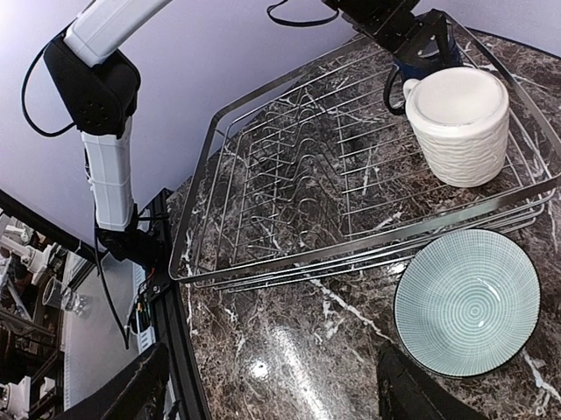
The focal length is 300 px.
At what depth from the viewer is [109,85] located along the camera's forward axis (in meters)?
0.269

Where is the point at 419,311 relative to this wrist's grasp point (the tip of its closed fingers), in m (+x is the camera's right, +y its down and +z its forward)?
(0.118, 0.029, 0.120)

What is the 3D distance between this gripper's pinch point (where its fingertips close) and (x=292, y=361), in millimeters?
241

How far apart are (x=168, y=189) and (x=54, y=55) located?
0.519m

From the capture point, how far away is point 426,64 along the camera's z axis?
25.8cm

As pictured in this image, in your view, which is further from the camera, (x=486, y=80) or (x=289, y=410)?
(x=289, y=410)

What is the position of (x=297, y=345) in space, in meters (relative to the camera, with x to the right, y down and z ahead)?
(0.028, 0.150, 0.312)

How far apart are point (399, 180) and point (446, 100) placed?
13.6cm

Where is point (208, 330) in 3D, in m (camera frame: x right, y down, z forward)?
(-0.091, 0.170, 0.398)

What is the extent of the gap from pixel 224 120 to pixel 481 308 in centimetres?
63.0

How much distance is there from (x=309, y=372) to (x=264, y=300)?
0.115 metres

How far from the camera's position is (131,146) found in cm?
63.2

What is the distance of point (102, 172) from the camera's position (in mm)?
367

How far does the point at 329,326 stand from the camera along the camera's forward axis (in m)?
0.304

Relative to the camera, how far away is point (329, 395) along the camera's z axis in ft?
0.856

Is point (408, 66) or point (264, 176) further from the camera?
point (264, 176)

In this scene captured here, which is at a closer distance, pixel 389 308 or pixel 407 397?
pixel 407 397

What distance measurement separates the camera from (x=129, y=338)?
19.35 inches

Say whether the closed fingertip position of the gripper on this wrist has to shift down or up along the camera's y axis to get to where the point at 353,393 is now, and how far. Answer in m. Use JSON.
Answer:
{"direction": "down", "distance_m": 0.126}

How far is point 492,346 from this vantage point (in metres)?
0.153

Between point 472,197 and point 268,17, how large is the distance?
0.551 metres

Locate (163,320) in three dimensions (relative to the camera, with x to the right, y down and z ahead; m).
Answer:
(-0.184, 0.186, 0.463)

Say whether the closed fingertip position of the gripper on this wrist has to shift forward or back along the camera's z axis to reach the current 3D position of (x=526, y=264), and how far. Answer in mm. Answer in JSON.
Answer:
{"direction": "forward", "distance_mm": 62}

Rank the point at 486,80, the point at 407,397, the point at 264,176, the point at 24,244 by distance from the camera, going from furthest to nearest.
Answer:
1. the point at 24,244
2. the point at 264,176
3. the point at 486,80
4. the point at 407,397

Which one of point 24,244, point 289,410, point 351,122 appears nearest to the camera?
point 289,410

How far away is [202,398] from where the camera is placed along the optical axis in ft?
1.105

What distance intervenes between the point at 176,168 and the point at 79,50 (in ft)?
1.571
